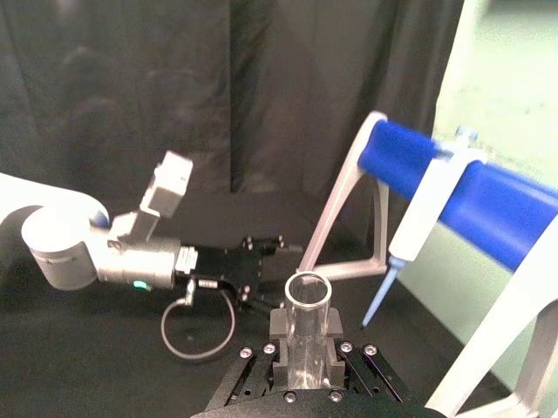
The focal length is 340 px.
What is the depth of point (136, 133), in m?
0.71
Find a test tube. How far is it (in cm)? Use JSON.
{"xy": [307, 289], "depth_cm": 14.2}
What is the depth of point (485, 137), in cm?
72.1
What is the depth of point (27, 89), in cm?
61.9
